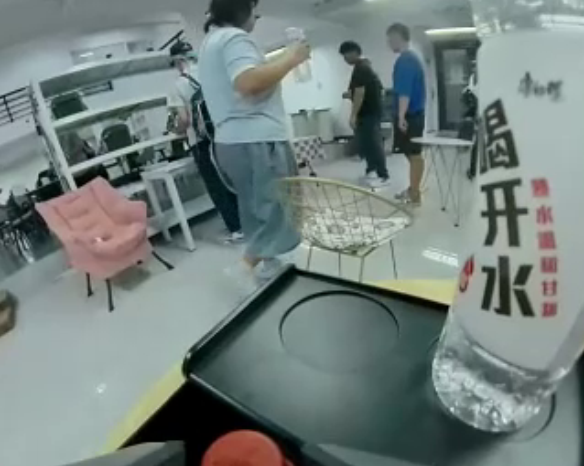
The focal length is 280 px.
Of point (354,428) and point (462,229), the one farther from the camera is point (462,229).
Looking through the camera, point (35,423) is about eighty-three centimetres away.
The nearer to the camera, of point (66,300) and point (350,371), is point (350,371).
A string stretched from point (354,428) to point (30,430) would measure one hundred seventy-seven centimetres.
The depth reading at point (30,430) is seventy-eight centimetres.
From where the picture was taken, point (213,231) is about two hundred eighty-seven centimetres away.
